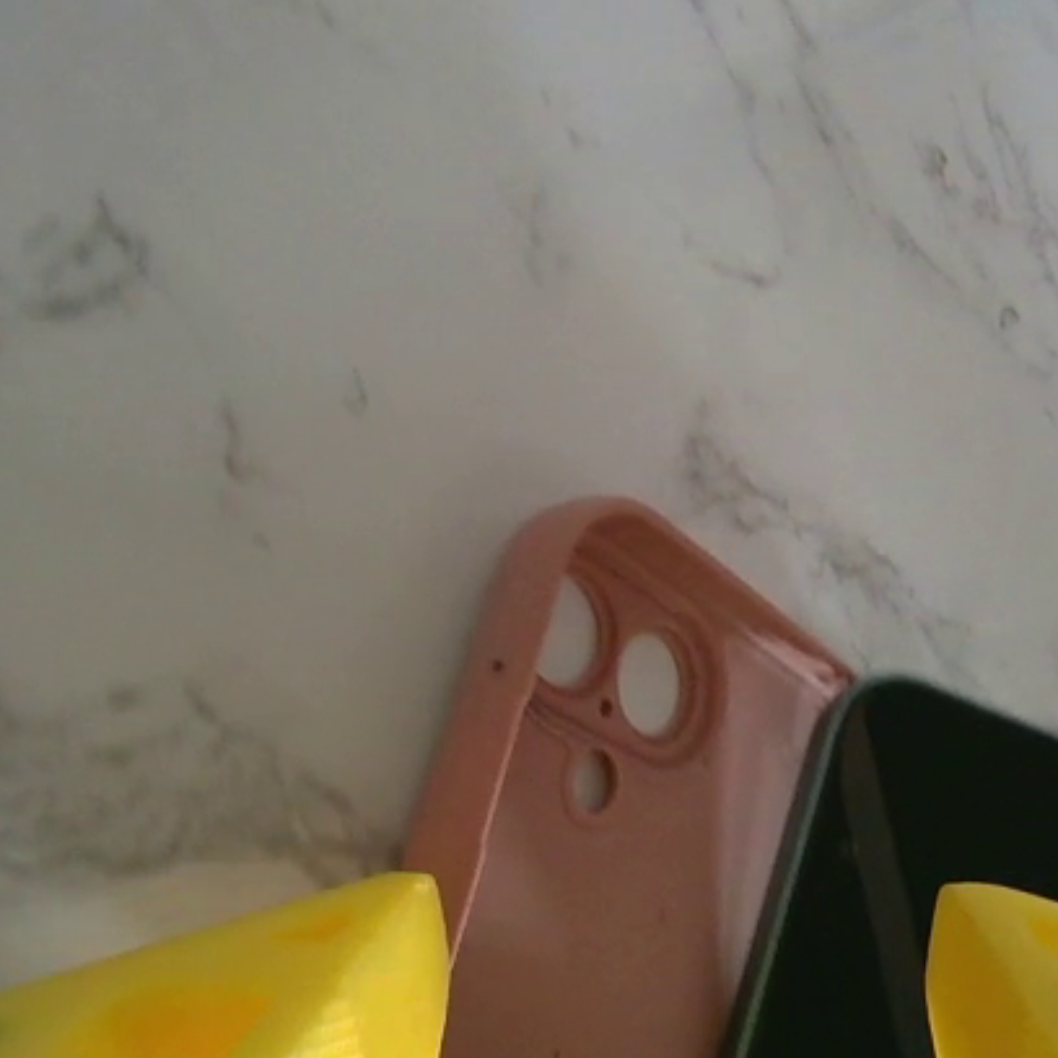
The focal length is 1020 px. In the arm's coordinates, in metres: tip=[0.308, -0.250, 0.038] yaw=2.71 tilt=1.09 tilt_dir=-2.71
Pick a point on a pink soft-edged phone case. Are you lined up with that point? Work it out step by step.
Pink soft-edged phone case: pixel (600, 927)
Where the gripper would land if it went straight down: (500, 919)
Offset right in the image: about 0.016 m
Offset up in the image: about -0.001 m
Image right, in the arm's axes = (cos(yaw), sin(yaw)) = (cos(2.71), sin(2.71)) = (-0.908, 0.418)
Image up, in the arm's axes = (-sin(yaw), cos(yaw)) = (-0.418, -0.908)
Move = offset right * image right + offset up * image up = 0.016 * (-0.908, 0.418) + (-0.001) * (-0.418, -0.908) = (-0.014, 0.008) m
Target = tip + move = (0.308, -0.250) + (-0.014, 0.008) = (0.294, -0.242) m
Length of the move = sqrt((-0.014)^2 + 0.008^2) = 0.016 m
Lined up (within 0.02 m)? 0.016 < 0.02, so yes
